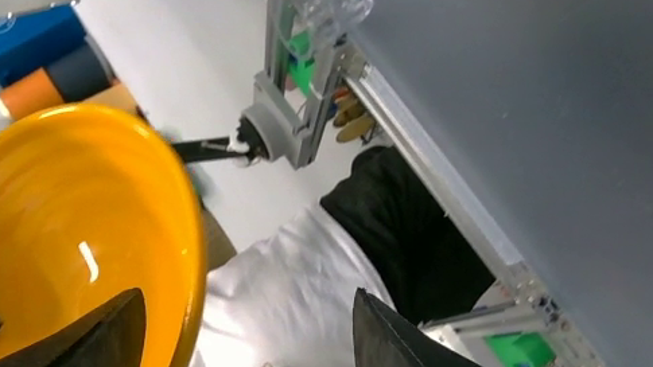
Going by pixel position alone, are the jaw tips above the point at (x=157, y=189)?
no
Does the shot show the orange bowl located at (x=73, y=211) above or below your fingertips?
above
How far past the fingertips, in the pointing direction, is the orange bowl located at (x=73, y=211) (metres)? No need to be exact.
roughly 0.06 metres
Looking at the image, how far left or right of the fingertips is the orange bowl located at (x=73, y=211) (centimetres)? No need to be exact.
left by 7 centimetres
